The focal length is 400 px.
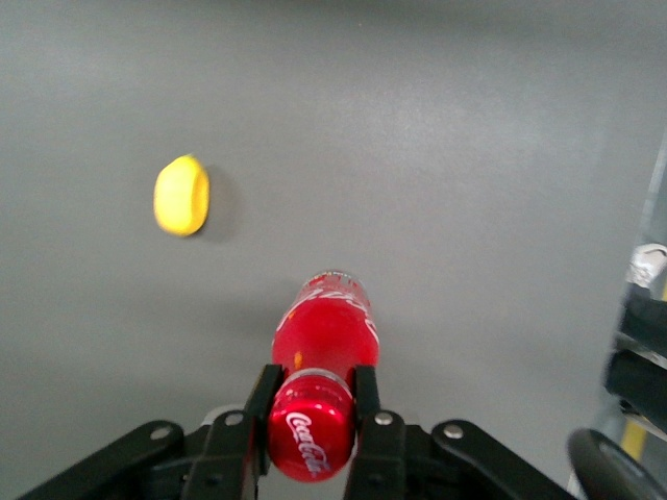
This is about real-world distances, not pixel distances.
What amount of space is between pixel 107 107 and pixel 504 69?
449mm

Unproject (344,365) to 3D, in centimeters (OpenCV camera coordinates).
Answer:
(0.2, 4.2, 14.5)

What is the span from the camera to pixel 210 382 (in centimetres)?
49.0

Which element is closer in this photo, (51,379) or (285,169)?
(285,169)

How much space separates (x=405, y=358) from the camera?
1.534ft

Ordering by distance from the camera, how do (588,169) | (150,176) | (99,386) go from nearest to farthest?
(588,169), (150,176), (99,386)

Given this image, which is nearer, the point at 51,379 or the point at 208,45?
the point at 208,45

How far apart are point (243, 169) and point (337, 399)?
15.10 inches

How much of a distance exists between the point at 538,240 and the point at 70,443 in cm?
62.8

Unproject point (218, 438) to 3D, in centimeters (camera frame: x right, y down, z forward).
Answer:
(-3.0, 4.7, 10.0)

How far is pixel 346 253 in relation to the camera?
18.08 inches

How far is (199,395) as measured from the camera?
19.39 inches

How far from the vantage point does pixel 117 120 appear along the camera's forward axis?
0.465 meters

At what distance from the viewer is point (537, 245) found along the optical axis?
44.2cm

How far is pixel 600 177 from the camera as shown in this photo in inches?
16.93

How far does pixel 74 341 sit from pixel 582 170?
631 millimetres

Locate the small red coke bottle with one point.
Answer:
(320, 366)

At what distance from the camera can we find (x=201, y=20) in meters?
0.446
